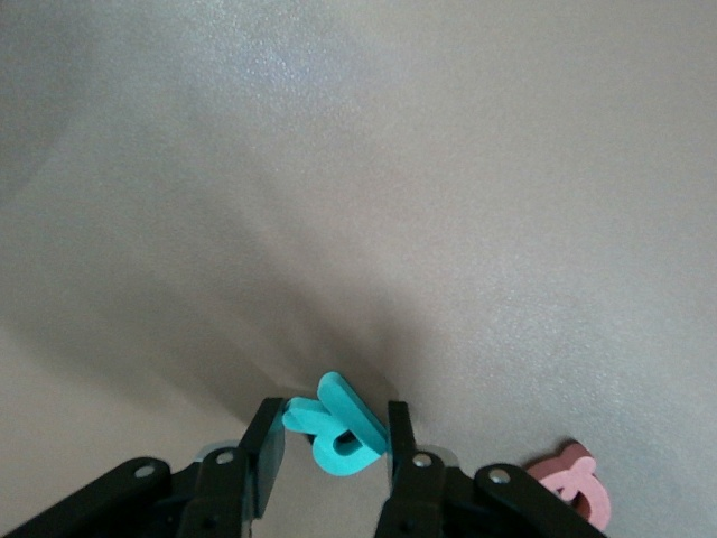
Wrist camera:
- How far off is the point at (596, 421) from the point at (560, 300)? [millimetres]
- 49 millimetres
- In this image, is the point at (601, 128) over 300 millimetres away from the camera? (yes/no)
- no
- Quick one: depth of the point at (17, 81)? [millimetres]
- 143 millimetres
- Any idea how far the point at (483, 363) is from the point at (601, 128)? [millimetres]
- 88 millimetres
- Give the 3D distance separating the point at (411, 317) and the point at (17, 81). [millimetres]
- 154 millimetres
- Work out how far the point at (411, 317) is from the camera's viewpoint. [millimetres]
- 153 millimetres
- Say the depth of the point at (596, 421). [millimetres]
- 159 millimetres
